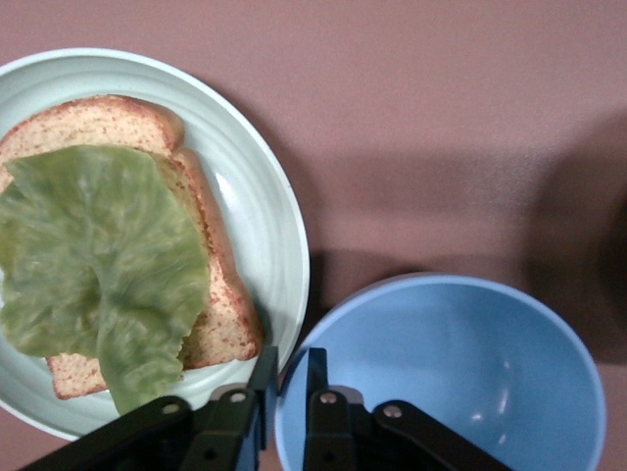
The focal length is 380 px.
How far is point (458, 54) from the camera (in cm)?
18.2
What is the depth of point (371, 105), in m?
0.19
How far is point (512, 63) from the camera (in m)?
0.18
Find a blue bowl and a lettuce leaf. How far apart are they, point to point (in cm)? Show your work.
Blue bowl: at (466, 348), depth ≈ 19.2 cm
Lettuce leaf: at (103, 262), depth ≈ 17.5 cm
Gap across the image ≈ 18.1 cm
Depth gap = 19.2 - 17.5 = 1.7 cm
Total distance = sqrt(gap across the image^2 + depth gap^2) = sqrt(18.1^2 + 1.7^2) = 18.2 cm
